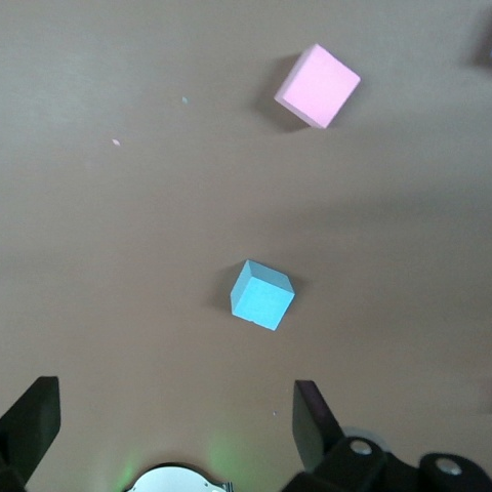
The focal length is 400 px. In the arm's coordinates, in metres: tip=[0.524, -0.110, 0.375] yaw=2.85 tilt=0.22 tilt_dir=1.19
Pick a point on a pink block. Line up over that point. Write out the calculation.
Pink block: pixel (318, 86)
Where the gripper would land: (199, 210)
Error right in the image ≈ 0.130 m
Error up in the image ≈ 0.144 m
Image right, in the arm's axes = (cos(yaw), sin(yaw)) = (cos(2.85), sin(2.85)) = (-0.958, 0.287)
Image up, in the arm's axes = (-sin(yaw), cos(yaw)) = (-0.287, -0.958)
Move = error right · image right + error up · image up = 0.130 · (-0.958, 0.287) + 0.144 · (-0.287, -0.958) = (-0.166, -0.101) m
Goal = tip + move = (0.524, -0.110) + (-0.166, -0.101) = (0.358, -0.211) m
Distance to move = √((-0.166)² + (-0.101)²) = 0.194 m
Lined up before the move (within 0.02 m)? 0.194 ≥ 0.02, so no
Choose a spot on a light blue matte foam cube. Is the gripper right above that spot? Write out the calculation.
Light blue matte foam cube: pixel (261, 294)
Where the gripper would land: (199, 210)
Error right in the image ≈ 0.078 m
Error up in the image ≈ -0.099 m
Image right, in the arm's axes = (cos(yaw), sin(yaw)) = (cos(2.85), sin(2.85)) = (-0.958, 0.287)
Image up, in the arm's axes = (-sin(yaw), cos(yaw)) = (-0.287, -0.958)
Move = error right · image right + error up · image up = 0.078 · (-0.958, 0.287) + (-0.099) · (-0.287, -0.958) = (-0.046, 0.117) m
Goal = tip + move = (0.524, -0.110) + (-0.046, 0.117) = (0.478, 0.007) m
Distance to move = √((-0.046)² + 0.117²) = 0.126 m
Lined up (within 0.02 m)? 0.126 ≥ 0.02, so no
